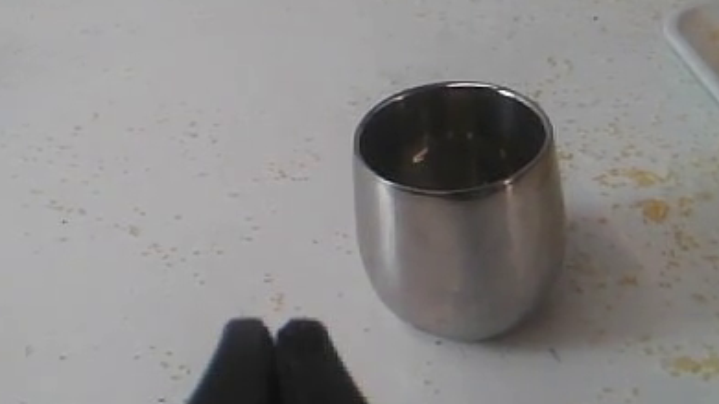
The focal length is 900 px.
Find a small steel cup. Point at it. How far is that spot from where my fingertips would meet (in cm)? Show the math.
Where the fingertips would meet: at (273, 386), depth ≈ 12.0 cm
Small steel cup: at (445, 130), depth ≈ 33.9 cm
Ahead = object depth − fingertip depth = 33.9 − 12.0 = 21.9 cm
Right of the fingertips ≈ 6.7 cm
Down from the fingertips ≈ -3.7 cm
Total distance = √(ahead² + right² + down²) = √(21.9² + 6.7² + (-3.7)²) = 23.2 cm
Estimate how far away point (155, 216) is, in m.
0.418
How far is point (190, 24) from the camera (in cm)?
59.3
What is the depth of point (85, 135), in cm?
49.4
